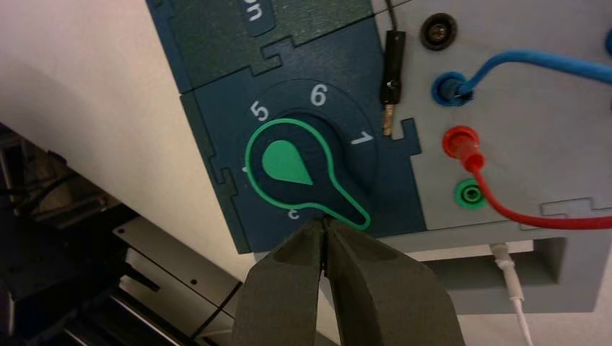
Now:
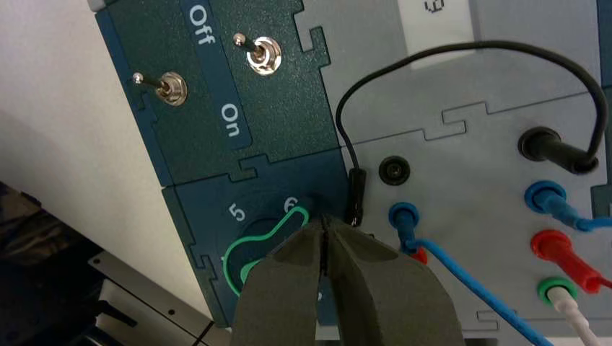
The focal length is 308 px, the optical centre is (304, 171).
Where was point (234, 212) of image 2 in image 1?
[257, 111]
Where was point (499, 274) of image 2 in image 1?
[569, 151]
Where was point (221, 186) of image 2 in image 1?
[243, 82]
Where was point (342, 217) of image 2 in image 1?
[377, 101]
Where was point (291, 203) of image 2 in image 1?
[318, 92]
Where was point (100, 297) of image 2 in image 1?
[125, 264]
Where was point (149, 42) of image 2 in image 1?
out of view
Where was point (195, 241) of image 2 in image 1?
[215, 151]
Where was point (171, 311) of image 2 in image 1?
[193, 281]
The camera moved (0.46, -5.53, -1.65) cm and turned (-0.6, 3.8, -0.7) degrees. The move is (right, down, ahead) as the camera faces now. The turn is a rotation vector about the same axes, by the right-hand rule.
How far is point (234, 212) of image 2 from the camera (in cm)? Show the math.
Match in image 1: (257, 111)
Lens distortion: small
With the camera's turn undone = (257, 111) rotated by (0.6, -3.8, 0.7) degrees = (237, 106)
Shift in y = 106 - 212 = -106 px
Pixels from centre = 106 - 171 = -65 px
Depth = (focal length * move down - pixels from centre * move ahead) / shift = (308 * (-5.53) - (-65) * (-1.65)) / (-106) = (-1703.24 - 107.25) / (-106) = -1810.49 / (-106) = 17.1 cm
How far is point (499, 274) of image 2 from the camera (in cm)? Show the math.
Match in image 1: (569, 151)
Lens distortion: small
With the camera's turn undone = (569, 151) rotated by (0.6, -3.8, 0.7) degrees = (536, 152)
Shift in y = 152 - 274 = -122 px
Pixels from centre = 152 - 171 = -19 px
Depth = (focal length * move down - pixels from centre * move ahead) / shift = (308 * (-5.53) - (-19) * (-1.65)) / (-122) = (-1703.24 - 31.35) / (-122) = -1734.59 / (-122) = 14.2 cm
